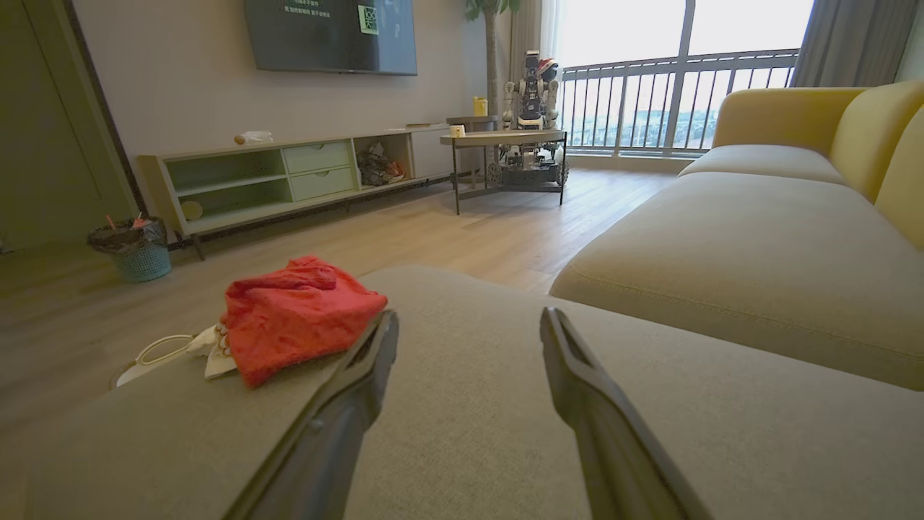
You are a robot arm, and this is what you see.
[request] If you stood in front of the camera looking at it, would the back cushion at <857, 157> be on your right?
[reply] no
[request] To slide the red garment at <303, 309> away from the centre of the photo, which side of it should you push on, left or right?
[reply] right
